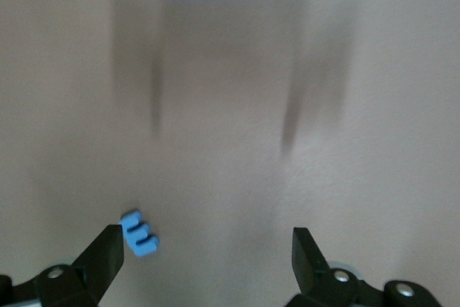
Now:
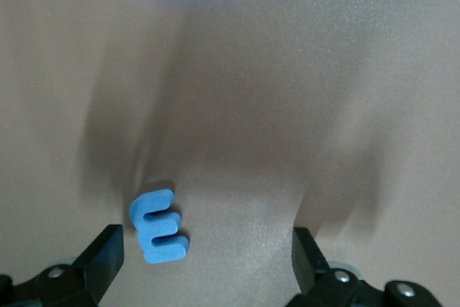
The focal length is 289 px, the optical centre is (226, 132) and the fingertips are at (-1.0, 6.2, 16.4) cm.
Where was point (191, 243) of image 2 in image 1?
[160, 240]
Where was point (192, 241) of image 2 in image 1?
[161, 238]
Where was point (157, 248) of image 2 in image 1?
[139, 247]
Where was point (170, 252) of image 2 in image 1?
[147, 248]
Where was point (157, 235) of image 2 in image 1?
[136, 240]
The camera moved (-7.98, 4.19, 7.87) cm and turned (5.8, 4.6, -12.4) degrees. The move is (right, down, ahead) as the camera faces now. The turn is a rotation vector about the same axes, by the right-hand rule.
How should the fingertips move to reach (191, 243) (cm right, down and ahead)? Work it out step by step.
Match in image 1: (160, 240)
Lens distortion: small
Without the rotation = (160, 240) rotated by (-5.8, -4.6, 12.4) degrees = (105, 257)
Shift in x = 105 - 191 = -86 px
Pixels from centre = 105 - 226 = -121 px
Depth = (focal length * move right - pixels from centre * move ahead) / shift = (289 * (-7.98) - (-121) * 7.87) / (-86) = (-2306.22 - (-952.27)) / (-86) = -1353.95 / (-86) = 15.7 cm
Right of the camera = (x - centre x) * depth / focal length = (191 - 226) * 15.7 / 289 = -1.9 cm
Down from the camera = (y - centre y) * depth / focal length = (243 - 132) * 15.7 / 289 = 6.0 cm
Offset = (right, down, depth) - fingertips = (-1.9, 6.0, 15.7) - (-1.0, 6.2, 16.4) = (-0.9, -0.2, -0.7) cm
If I closed now, would that point be between the fingertips? yes
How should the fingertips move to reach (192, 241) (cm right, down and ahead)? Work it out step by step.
Match in image 1: (161, 238)
Lens distortion: small
Without the rotation = (161, 238) rotated by (-5.8, -4.6, 12.4) degrees = (107, 255)
Shift in x = 107 - 192 = -85 px
Pixels from centre = 107 - 226 = -119 px
Depth = (focal length * move right - pixels from centre * move ahead) / shift = (289 * (-7.98) - (-119) * 7.87) / (-85) = (-2306.22 - (-936.53)) / (-85) = -1369.69 / (-85) = 16.1 cm
Right of the camera = (x - centre x) * depth / focal length = (192 - 226) * 16.1 / 289 = -1.9 cm
Down from the camera = (y - centre y) * depth / focal length = (241 - 132) * 16.1 / 289 = 6.1 cm
Offset = (right, down, depth) - fingertips = (-1.9, 6.1, 16.1) - (-1.0, 6.2, 16.4) = (-0.9, -0.1, -0.3) cm
If I closed now, would that point be between the fingertips? yes
